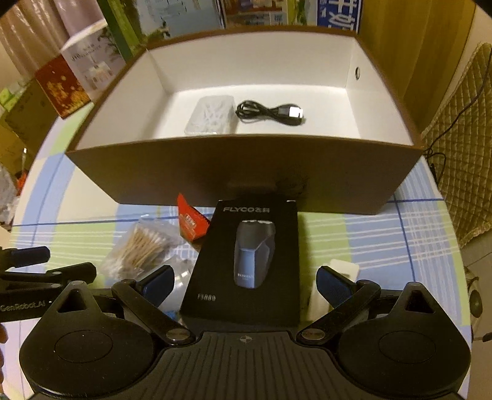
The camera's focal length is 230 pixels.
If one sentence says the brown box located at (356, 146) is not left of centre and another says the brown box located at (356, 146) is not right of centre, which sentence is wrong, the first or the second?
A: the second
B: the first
A: the second
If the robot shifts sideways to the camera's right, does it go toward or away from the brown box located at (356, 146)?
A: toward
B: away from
A: toward
